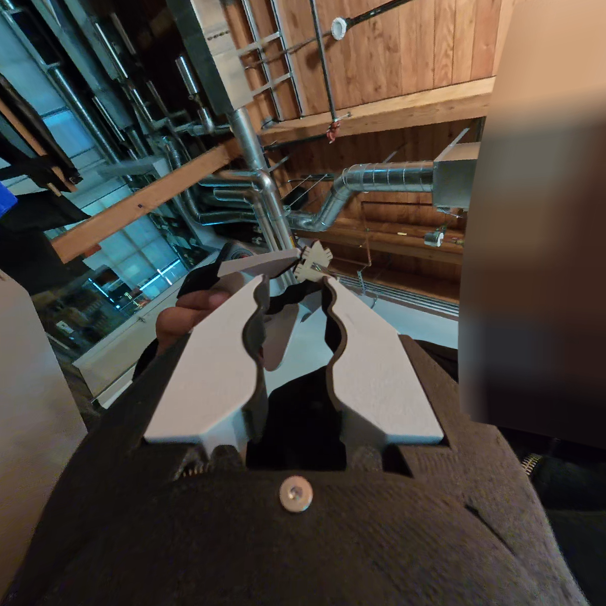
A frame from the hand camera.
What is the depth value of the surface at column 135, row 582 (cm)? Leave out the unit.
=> 3.9
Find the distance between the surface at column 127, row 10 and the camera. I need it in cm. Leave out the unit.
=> 318.5
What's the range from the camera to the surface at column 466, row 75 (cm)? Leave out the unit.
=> 202.4
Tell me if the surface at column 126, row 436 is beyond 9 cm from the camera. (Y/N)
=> N
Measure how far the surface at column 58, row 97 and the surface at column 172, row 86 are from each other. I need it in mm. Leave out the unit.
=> 3295
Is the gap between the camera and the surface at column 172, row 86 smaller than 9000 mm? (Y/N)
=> Y
